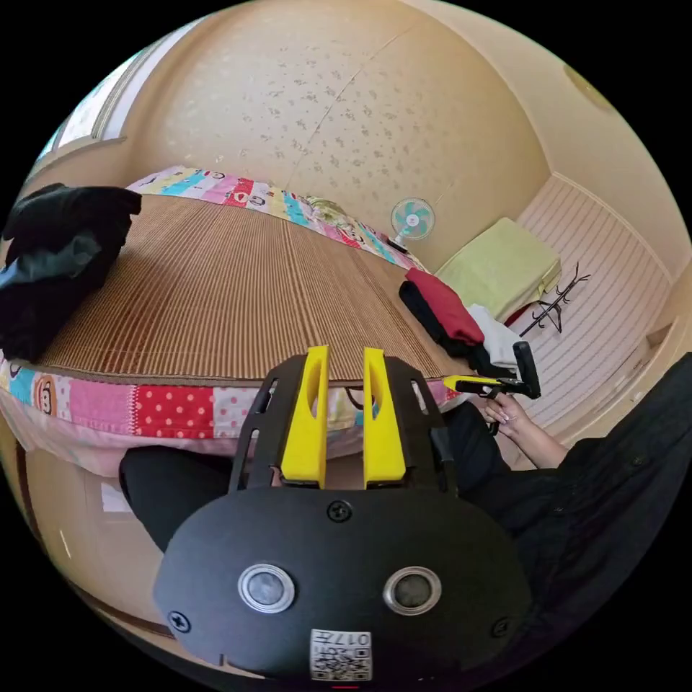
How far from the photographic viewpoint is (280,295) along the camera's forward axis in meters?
0.399

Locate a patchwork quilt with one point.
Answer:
(166,411)

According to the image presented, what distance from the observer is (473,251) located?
1900mm

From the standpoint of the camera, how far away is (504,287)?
64.86 inches

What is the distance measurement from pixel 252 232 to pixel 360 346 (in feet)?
1.653

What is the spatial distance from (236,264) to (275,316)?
0.188 meters

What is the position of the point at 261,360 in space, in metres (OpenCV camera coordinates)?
(-0.127, 0.010, 0.277)

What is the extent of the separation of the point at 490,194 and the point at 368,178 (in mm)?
1452

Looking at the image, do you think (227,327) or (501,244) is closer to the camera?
(227,327)

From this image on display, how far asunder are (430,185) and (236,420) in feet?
6.909

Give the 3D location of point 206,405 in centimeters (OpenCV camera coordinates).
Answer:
(-17.1, 6.2, 20.4)

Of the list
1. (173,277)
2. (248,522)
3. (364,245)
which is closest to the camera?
(248,522)

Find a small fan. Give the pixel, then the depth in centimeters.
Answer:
(413, 218), 132.3 centimeters

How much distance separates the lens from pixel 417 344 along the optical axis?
1.892ft

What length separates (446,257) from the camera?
6.771ft

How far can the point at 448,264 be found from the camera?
210.2cm

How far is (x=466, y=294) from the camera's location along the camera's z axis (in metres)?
1.939

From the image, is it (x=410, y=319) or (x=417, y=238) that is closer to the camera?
(x=410, y=319)

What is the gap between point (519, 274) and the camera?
1.544 meters

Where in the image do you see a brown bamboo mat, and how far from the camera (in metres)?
[238,288], 0.349 metres
